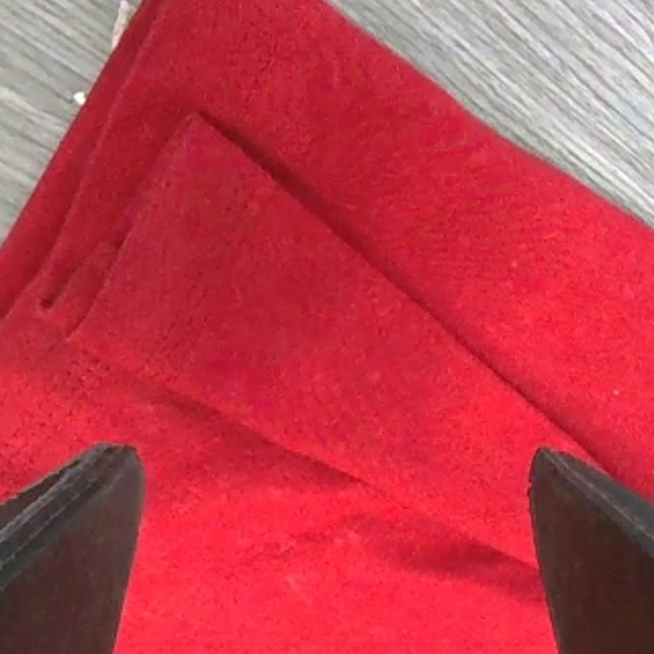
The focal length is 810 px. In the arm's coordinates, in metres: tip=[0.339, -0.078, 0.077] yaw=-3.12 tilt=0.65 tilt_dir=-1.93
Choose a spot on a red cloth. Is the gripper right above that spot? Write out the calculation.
Red cloth: at (278, 274)
Where the gripper would land: (271, 381)
Error right in the image ≈ 0.003 m
Error up in the image ≈ 0.027 m
Image right, in the arm's axes = (cos(yaw), sin(yaw)) = (cos(-3.12), sin(-3.12)) = (-1.000, -0.022)
Image up, in the arm's axes = (-sin(yaw), cos(yaw)) = (0.022, -1.000)
Move = error right · image right + error up · image up = 0.003 · (-1.000, -0.022) + 0.027 · (0.022, -1.000) = (-0.002, -0.027) m
New position = tip + move = (0.339, -0.078) + (-0.002, -0.027) = (0.337, -0.105) m
Distance to move = √((-0.002)² + (-0.027)²) = 0.027 m
Lined up (within 0.02 m)? 0.027 ≥ 0.02, so no
